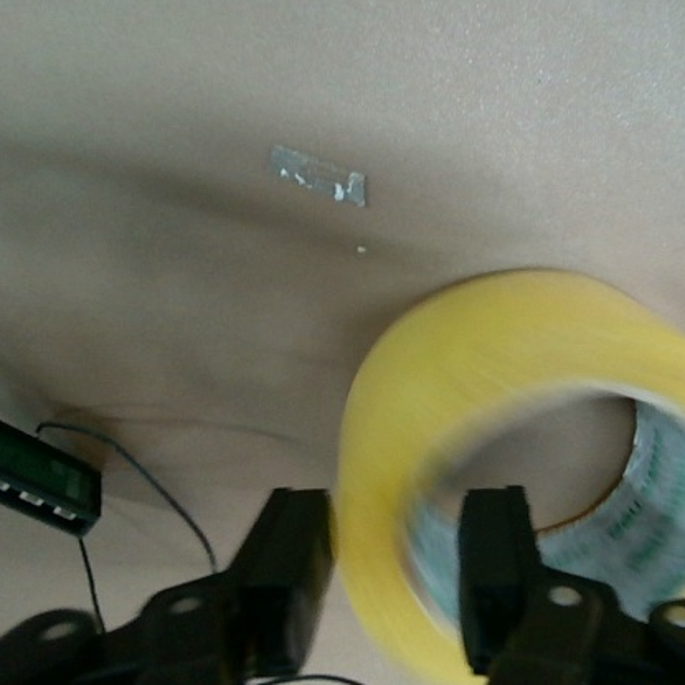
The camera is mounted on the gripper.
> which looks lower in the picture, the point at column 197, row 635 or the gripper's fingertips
The point at column 197, row 635
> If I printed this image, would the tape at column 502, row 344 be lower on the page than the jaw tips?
No
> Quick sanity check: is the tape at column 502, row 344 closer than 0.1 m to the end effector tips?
Yes
